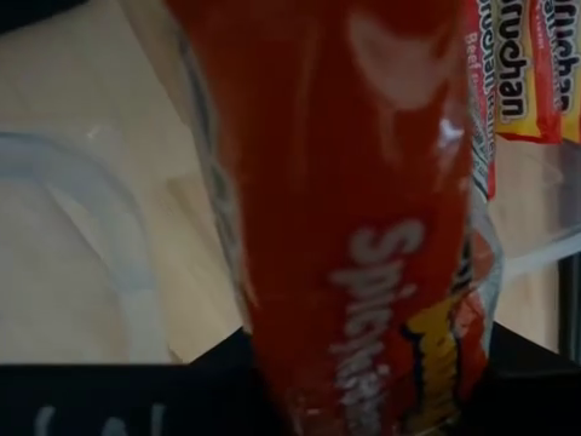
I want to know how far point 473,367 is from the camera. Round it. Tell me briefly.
The camera sees point 473,367 at a depth of 6 centimeters.
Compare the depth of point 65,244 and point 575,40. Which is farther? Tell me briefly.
Of point 65,244 and point 575,40, the one sitting further away is point 65,244.
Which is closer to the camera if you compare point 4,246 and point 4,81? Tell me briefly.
From the camera's viewpoint, the closer of point 4,246 and point 4,81 is point 4,81.
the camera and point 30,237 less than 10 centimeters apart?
No
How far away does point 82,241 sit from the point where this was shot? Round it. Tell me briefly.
Along the camera's viewing axis, point 82,241 is 29 centimeters out.
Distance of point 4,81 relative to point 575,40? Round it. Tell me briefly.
Straight-line distance, point 575,40 to point 4,81: 31 centimeters.
